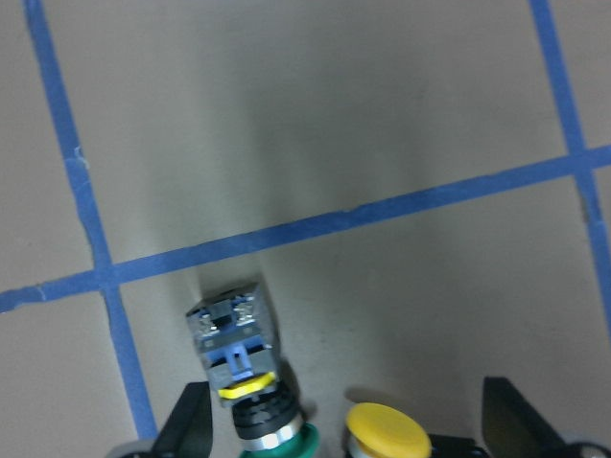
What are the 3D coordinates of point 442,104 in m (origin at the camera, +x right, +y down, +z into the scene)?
(0.067, -0.061, 0.218)

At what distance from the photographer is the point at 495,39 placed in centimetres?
21.8

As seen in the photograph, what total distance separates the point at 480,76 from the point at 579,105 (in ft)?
0.172

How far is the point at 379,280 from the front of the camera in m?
0.219

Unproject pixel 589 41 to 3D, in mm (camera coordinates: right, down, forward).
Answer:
(141, -93, 219)

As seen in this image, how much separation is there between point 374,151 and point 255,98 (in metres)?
0.063

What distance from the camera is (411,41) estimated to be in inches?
8.53

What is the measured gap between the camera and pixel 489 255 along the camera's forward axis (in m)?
0.220

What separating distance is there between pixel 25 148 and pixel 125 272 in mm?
76

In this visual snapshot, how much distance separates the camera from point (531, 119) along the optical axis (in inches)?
8.63

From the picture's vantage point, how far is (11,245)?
215 millimetres

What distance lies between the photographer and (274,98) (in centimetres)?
21.6

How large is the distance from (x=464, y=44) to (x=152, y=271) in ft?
0.618

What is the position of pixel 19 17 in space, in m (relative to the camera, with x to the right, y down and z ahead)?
(-0.136, -0.101, 0.212)

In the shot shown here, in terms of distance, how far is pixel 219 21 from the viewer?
214 mm

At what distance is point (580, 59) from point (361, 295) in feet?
0.525

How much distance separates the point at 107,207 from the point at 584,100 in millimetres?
240

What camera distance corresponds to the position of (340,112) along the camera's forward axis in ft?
0.712
